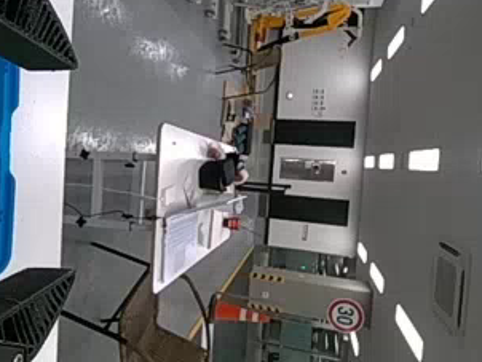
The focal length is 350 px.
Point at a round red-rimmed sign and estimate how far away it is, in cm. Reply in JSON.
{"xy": [345, 310], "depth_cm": 445.2}
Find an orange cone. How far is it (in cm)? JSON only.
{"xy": [229, 313], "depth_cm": 471.6}
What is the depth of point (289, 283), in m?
7.735
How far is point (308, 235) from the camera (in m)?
9.649
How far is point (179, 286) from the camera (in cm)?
380.6
